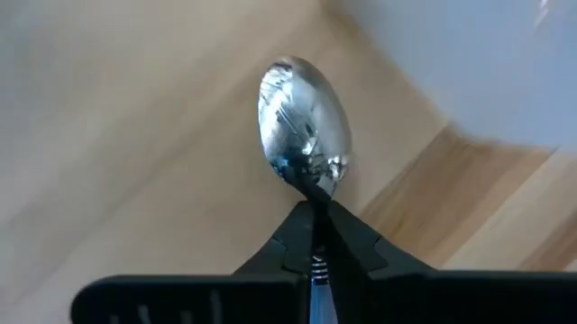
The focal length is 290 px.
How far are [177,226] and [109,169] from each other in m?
0.032

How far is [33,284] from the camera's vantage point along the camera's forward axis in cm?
10.2

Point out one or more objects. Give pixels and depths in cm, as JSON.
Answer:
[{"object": "shiny silver spoon", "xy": [302, 126], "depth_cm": 10.3}]

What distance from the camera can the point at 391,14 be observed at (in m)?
0.119

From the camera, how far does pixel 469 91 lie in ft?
0.408

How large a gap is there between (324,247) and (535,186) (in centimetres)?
10.8

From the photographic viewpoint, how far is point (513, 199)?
12.8cm

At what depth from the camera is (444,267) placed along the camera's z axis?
123 mm

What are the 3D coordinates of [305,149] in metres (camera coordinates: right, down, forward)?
(0.005, -0.005, 0.103)

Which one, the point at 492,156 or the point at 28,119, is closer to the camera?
the point at 28,119

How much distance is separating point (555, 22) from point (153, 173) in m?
0.185

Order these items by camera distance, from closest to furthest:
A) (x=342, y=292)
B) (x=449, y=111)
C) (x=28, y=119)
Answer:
1. (x=342, y=292)
2. (x=28, y=119)
3. (x=449, y=111)

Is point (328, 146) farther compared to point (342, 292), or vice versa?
point (328, 146)

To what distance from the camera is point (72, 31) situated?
104 millimetres

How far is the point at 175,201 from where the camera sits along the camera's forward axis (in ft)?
0.357

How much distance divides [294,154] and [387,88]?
0.165ft

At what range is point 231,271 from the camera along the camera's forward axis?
11.2 centimetres

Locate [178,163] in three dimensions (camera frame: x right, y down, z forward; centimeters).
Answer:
(-4.2, 0.0, 10.9)
